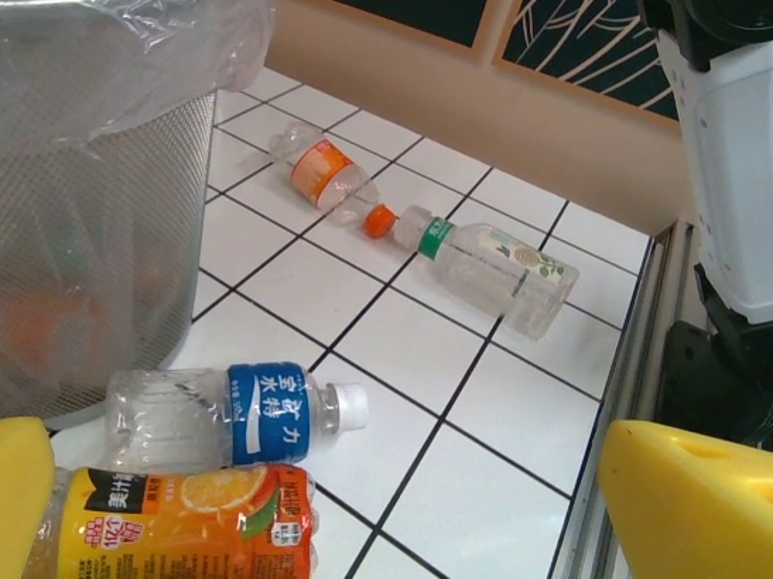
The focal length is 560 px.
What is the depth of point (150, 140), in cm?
26.3
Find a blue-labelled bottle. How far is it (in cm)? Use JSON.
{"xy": [187, 420], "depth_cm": 34.2}
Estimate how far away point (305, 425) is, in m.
0.330
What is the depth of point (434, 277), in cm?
53.4
